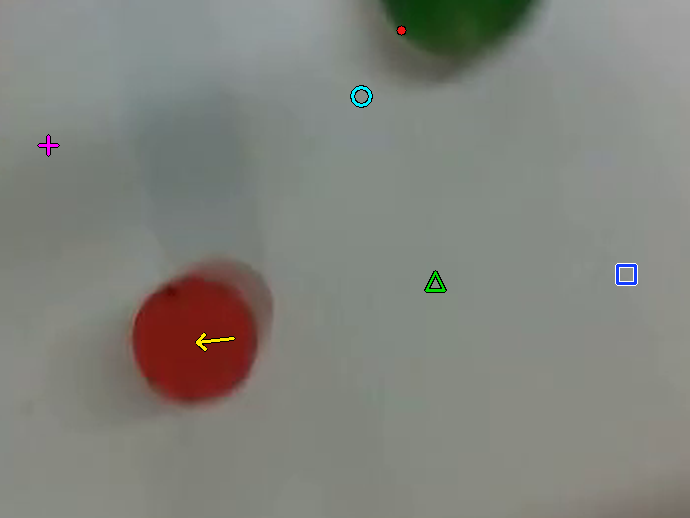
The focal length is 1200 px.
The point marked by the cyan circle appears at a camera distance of 0.333 m.
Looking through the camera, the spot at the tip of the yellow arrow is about 0.277 m away.
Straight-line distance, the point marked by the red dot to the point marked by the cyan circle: 0.029 m.
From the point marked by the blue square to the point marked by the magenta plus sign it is 0.163 m.
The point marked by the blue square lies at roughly 0.337 m from the camera.
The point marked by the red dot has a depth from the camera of 0.310 m.
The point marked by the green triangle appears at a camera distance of 0.336 m.
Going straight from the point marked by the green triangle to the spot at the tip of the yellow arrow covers 0.085 m.
